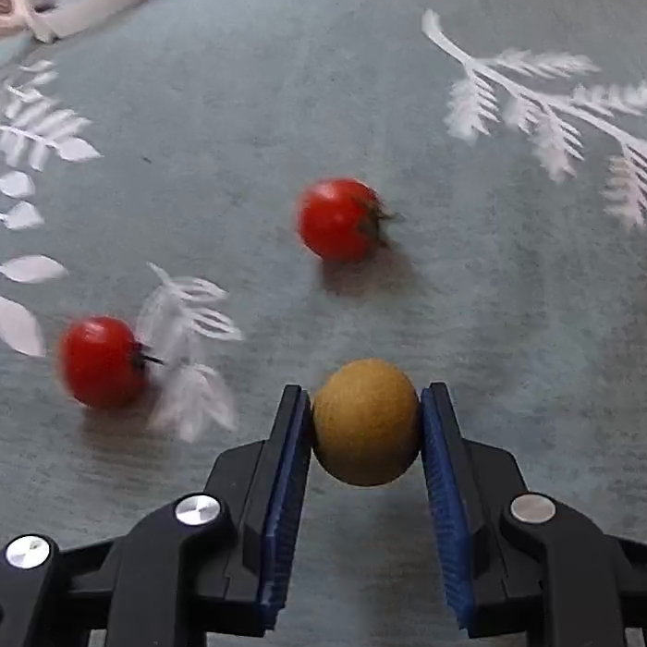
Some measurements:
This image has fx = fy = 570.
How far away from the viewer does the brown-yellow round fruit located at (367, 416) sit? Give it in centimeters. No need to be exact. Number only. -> 11
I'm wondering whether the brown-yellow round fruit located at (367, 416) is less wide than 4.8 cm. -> yes
